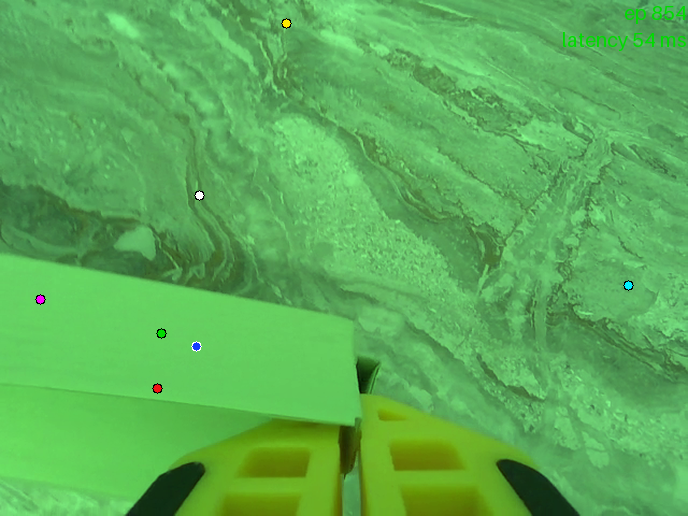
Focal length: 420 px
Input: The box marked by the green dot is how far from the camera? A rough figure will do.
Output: around 88 millimetres
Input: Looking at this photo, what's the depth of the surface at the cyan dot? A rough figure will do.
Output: around 260 millimetres
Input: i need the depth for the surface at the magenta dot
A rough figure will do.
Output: around 90 millimetres
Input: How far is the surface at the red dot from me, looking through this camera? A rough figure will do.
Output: around 75 millimetres
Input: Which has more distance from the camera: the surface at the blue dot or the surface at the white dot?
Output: the surface at the white dot
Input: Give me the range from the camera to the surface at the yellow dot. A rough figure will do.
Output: around 326 millimetres
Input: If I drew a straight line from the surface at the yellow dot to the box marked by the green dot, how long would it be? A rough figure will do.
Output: around 311 millimetres
